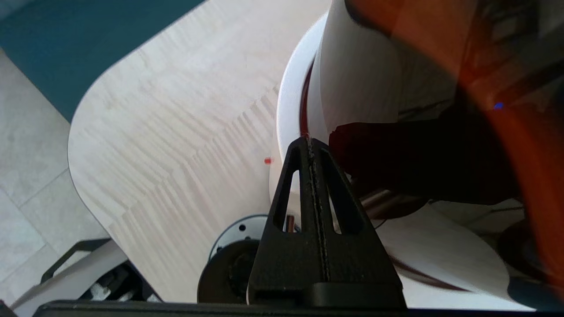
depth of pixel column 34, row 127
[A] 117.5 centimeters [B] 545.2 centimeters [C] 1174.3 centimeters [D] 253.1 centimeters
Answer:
A
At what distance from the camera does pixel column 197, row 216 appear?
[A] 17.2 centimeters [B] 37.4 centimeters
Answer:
B
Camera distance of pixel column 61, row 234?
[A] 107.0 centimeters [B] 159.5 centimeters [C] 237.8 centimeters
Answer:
A
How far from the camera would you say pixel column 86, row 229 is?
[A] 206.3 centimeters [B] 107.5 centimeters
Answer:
B
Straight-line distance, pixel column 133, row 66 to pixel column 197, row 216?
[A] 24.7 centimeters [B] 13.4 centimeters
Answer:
A
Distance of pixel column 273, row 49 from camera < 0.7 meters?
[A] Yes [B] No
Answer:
A
